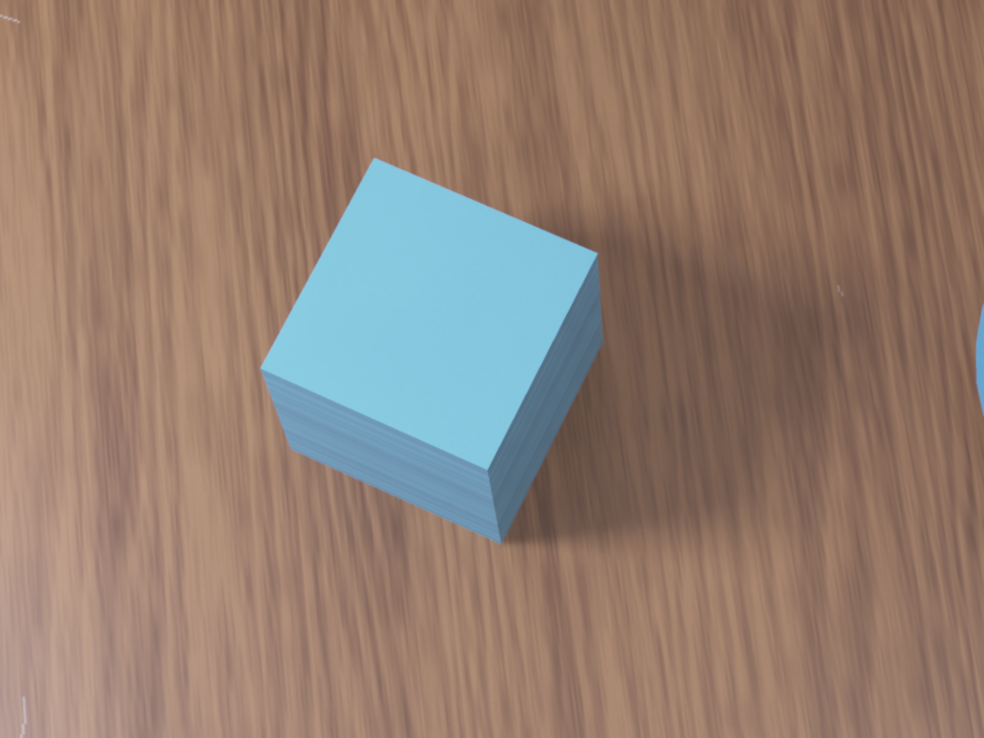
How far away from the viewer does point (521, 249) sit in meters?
0.591

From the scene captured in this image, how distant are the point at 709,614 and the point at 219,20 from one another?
176 mm

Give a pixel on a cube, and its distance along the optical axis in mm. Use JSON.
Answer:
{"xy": [436, 349], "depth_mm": 585}

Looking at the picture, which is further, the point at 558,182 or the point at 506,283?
the point at 558,182

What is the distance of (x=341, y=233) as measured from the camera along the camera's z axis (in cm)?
59.4

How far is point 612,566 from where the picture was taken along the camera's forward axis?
619 millimetres

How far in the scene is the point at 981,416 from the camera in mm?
626

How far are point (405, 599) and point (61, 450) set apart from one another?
0.269ft

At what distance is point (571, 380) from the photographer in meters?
0.620

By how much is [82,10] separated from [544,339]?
6.11 inches

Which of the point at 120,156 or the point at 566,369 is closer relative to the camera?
the point at 566,369

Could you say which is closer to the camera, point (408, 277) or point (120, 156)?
point (408, 277)

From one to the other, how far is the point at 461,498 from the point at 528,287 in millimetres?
47

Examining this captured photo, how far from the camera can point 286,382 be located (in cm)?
58.6

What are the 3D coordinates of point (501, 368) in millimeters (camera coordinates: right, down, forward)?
(2, 0, 583)

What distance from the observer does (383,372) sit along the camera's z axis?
58.4 centimetres

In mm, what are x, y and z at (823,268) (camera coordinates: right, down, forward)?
(72, -22, 640)

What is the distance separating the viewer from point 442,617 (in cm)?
61.8
